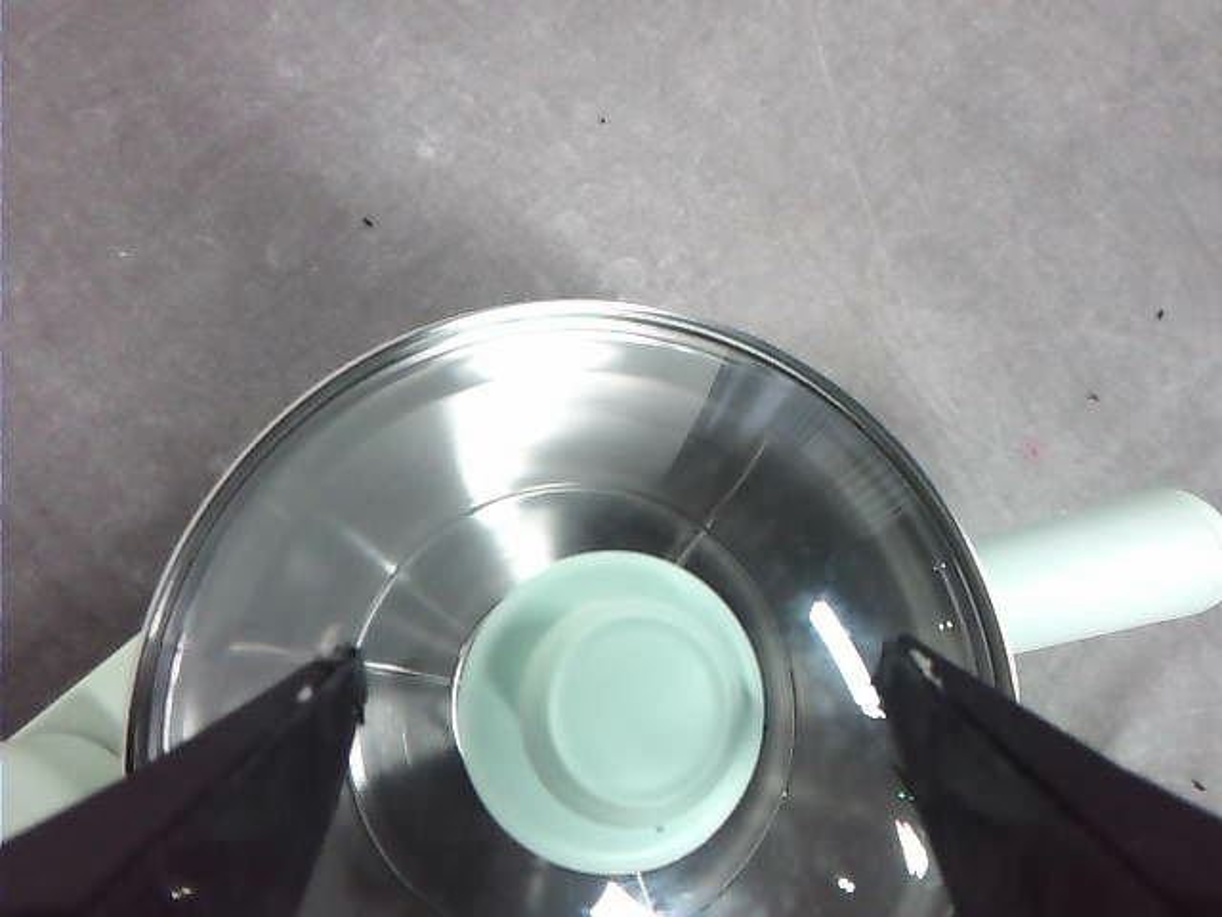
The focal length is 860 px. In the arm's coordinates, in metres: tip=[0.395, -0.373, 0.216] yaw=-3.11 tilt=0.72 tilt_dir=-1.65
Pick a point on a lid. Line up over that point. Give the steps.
Lid: at (503, 444)
Spot straight below the gripper: (632, 667)
Error right in the image ~ -0.022 m
Error up in the image ~ 0.052 m
Image right, in the arm's axes = (cos(yaw), sin(yaw)) = (cos(-3.11), sin(-3.11)) = (-1.000, -0.032)
Image up, in the arm's axes = (-sin(yaw), cos(yaw)) = (0.032, -1.000)
Move = error right * image right + error up * image up = -0.022 * (-1.000, -0.032) + 0.052 * (0.032, -1.000) = (0.024, -0.051) m
New position = tip + move = (0.395, -0.373) + (0.024, -0.051) = (0.419, -0.424) m
Distance to move = sqrt(0.024**2 + (-0.051)**2) = 0.056 m
Already lined up (within 0.02 m)? 0.056 >= 0.02, so no
